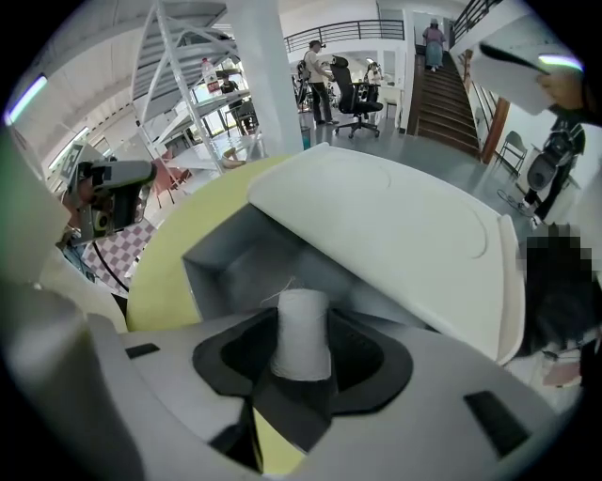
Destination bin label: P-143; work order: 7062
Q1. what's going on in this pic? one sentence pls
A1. A gripper holds a white spool of thread over a partly covered grey box, with people, stairs and office chairs in the room behind.

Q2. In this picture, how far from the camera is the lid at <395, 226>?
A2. Its depth is about 9.3 centimeters.

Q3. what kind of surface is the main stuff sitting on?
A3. A yellow-green tabletop

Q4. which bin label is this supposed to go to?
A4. It should go to bin P-143.

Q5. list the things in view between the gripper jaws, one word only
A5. Spool

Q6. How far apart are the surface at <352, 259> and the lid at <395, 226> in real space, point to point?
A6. About 4.4 centimeters.

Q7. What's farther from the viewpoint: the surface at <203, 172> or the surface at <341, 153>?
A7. The surface at <203, 172>, it's more distant.

